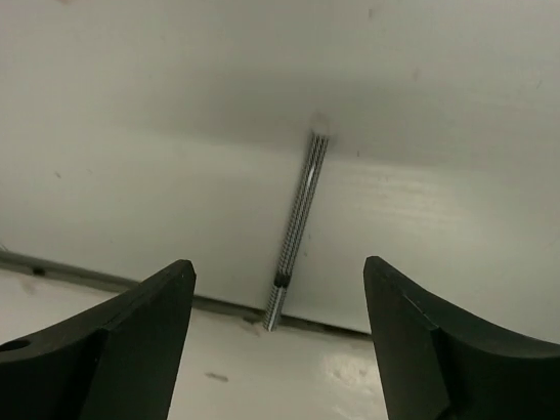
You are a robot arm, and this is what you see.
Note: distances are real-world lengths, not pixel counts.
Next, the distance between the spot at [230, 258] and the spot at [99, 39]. 5.4 inches
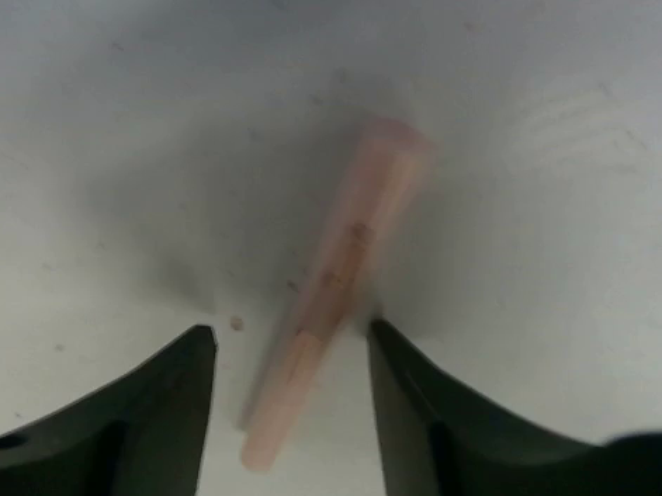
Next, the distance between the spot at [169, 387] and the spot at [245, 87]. 2.4 inches
